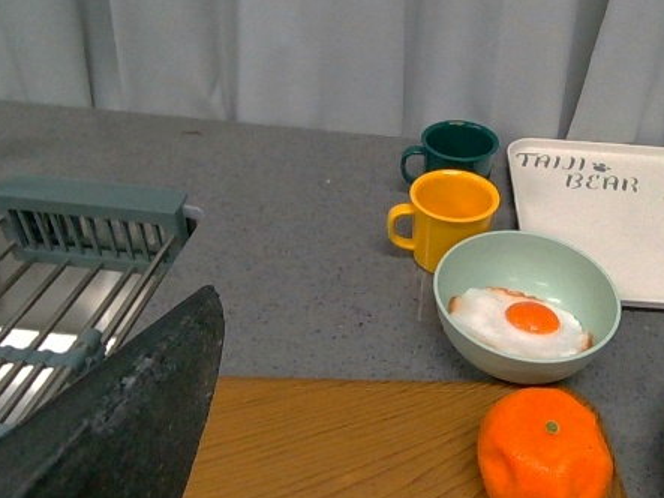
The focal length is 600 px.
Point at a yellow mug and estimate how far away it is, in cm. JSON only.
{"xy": [448, 221], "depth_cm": 47.3}
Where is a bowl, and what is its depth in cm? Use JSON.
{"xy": [535, 264], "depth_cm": 47.9}
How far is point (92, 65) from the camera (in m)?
0.74
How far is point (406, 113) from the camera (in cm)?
72.6
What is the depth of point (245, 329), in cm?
45.8
